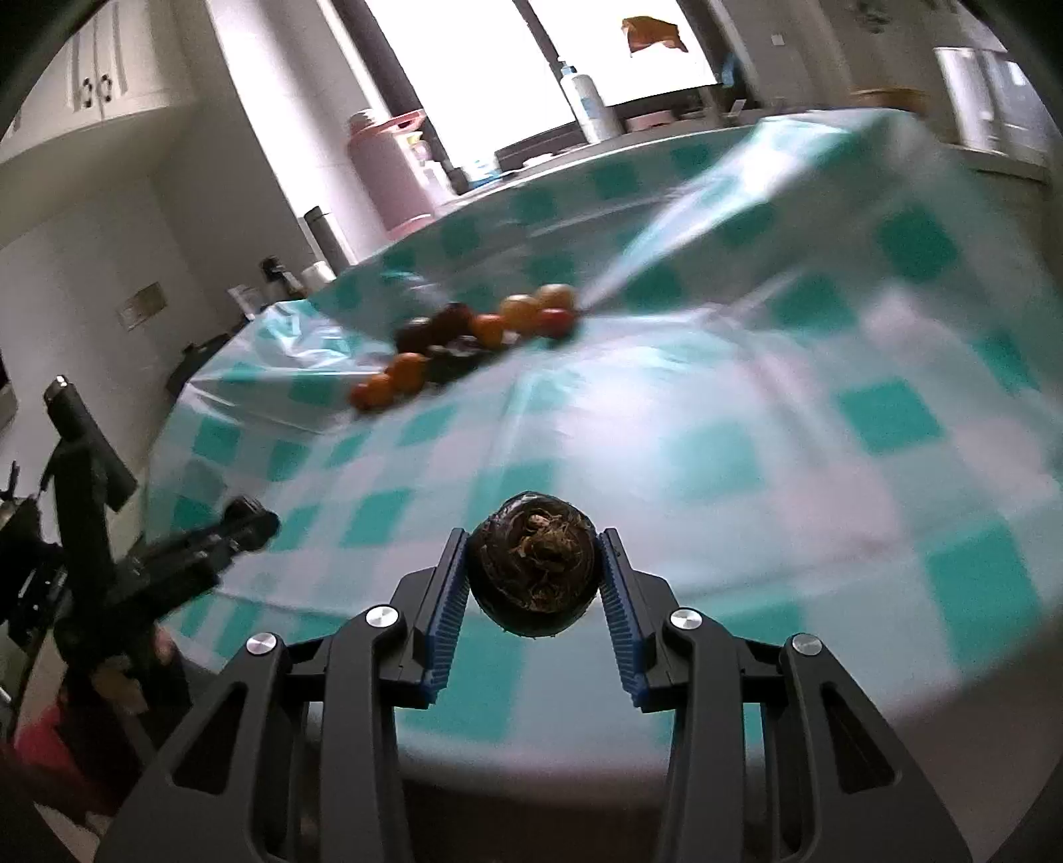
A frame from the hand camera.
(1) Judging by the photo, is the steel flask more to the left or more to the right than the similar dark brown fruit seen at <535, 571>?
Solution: left
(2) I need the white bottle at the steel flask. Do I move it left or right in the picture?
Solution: left
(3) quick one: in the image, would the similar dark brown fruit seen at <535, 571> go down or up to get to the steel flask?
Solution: up
